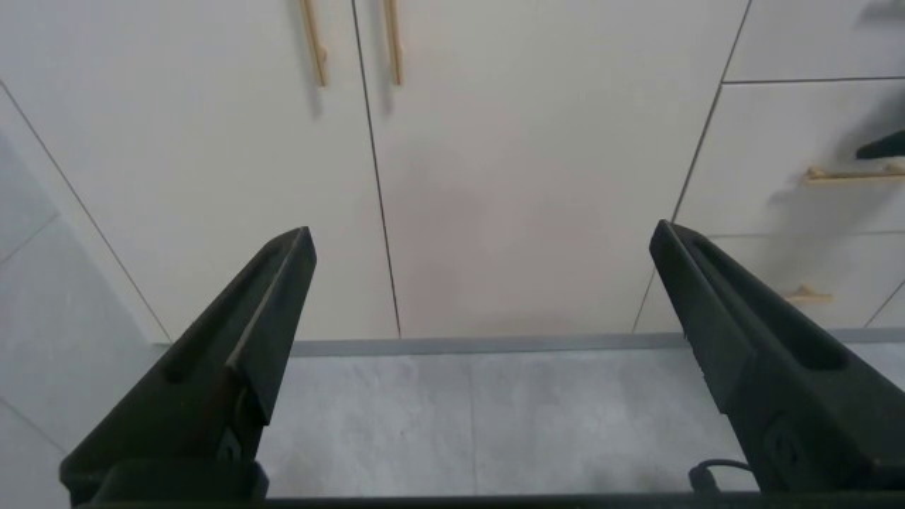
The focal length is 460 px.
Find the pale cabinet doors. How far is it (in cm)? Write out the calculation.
Pixel: (538, 168)
Endpoints: (381, 168), (686, 168)
Size in pixels = 686 − 381 = 305 px
True size ≈ 38.3 cm
Distance from the camera = focal length × true size ÷ size in pixels = 460 × 38.3 ÷ 305 = 57.8 cm
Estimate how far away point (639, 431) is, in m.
0.74
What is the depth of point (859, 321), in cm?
79.1
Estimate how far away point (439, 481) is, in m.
0.69
